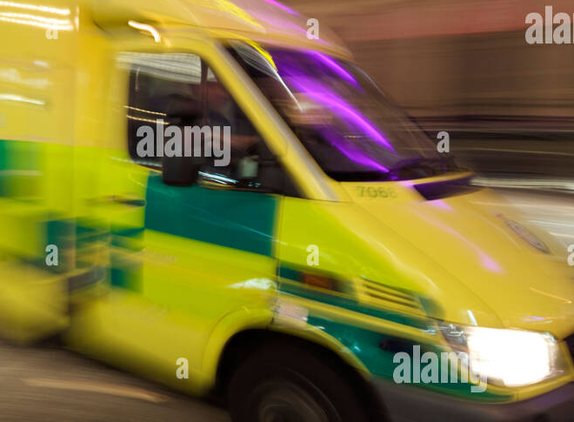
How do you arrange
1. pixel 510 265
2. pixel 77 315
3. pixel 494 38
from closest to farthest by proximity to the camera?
pixel 510 265 → pixel 77 315 → pixel 494 38

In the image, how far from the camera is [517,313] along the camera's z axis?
9.60 ft

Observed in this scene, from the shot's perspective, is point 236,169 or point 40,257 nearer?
point 236,169

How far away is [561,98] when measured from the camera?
6739 millimetres

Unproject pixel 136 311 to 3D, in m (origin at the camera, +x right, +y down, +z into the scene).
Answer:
(-0.86, 0.57, 3.59)

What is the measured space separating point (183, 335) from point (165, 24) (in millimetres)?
1703

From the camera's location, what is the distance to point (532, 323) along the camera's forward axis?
117 inches

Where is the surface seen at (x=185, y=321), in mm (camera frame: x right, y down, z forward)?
(-543, 587, 3397)

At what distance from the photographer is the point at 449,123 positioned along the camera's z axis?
7842mm

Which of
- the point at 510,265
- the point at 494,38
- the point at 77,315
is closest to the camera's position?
the point at 510,265

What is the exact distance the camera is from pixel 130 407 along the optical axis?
12.7 ft

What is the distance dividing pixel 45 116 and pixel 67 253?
897mm

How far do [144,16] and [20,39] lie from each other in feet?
3.81

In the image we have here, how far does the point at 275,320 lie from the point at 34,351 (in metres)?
2.32

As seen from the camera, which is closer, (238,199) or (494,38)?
(238,199)

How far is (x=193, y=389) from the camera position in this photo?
3464mm

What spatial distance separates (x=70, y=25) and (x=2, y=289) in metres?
2.01

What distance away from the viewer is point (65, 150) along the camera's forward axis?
3.81 metres

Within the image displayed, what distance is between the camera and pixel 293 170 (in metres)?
3.13

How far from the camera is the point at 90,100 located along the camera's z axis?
12.2ft

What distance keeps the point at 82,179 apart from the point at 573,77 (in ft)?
16.5

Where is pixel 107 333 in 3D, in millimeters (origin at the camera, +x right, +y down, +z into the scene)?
(-1064, 728, 3716)
